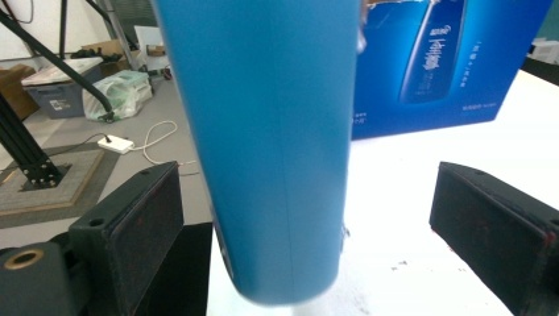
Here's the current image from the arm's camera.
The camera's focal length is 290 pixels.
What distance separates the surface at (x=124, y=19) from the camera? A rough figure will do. 3.0 m.
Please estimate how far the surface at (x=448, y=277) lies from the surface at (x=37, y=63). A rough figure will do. 3.7 m.
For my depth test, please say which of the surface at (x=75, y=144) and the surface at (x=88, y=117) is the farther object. The surface at (x=88, y=117).
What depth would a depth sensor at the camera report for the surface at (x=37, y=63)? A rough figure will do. 2.8 m.
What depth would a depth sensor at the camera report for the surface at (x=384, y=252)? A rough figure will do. 0.2 m.
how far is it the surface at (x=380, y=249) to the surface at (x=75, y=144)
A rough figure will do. 2.4 m.
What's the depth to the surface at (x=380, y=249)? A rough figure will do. 0.2 m.
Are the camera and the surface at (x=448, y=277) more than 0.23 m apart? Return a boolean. False
